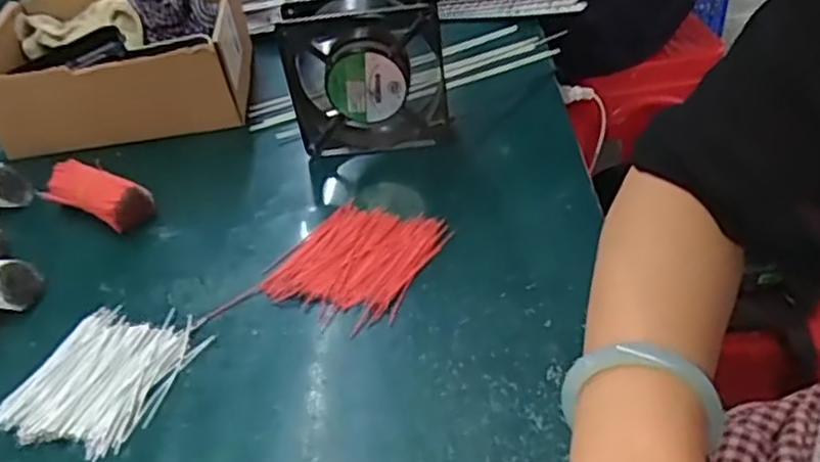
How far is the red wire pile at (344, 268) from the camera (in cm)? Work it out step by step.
Edge pixels: (434, 218), (353, 333)
Actual size: about 9.6 cm
Apparent size = sqrt((434 - 353)^2 + (333 - 218)^2) = 141 px
Focal length: about 710 px
Depth = focal length * actual size / apparent size = 710 * 9.6 / 141 = 48.3 cm
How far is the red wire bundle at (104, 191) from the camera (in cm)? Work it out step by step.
Edge pixels: (52, 170), (152, 216)
Actual size: about 8.5 cm
Apparent size = sqrt((152 - 52)^2 + (216 - 170)^2) = 110 px
Depth = focal length * actual size / apparent size = 710 * 8.5 / 110 = 54.9 cm
